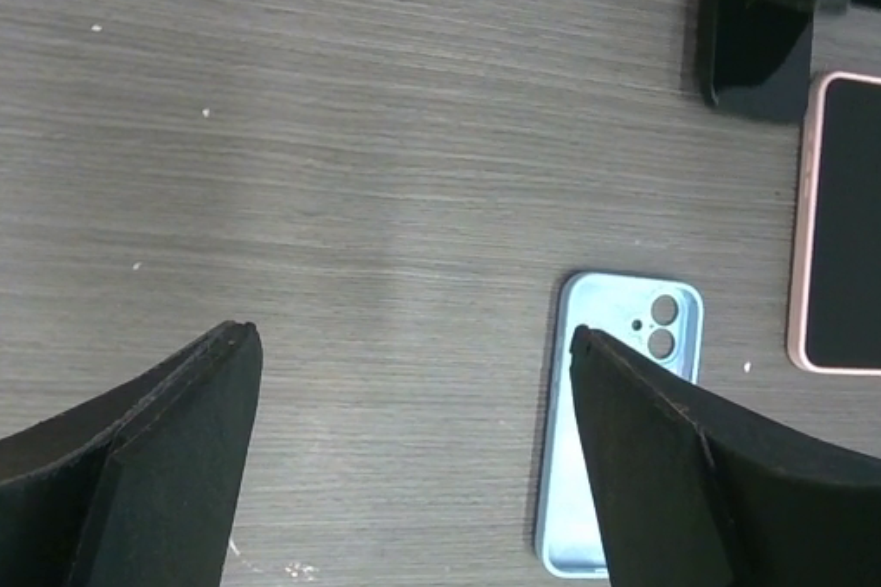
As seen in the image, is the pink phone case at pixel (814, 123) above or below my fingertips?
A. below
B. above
B
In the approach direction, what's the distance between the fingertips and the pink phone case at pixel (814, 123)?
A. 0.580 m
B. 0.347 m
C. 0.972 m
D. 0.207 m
D
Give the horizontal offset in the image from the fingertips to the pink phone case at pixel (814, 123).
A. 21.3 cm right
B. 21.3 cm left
A
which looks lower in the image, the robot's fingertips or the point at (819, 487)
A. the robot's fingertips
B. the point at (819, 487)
B
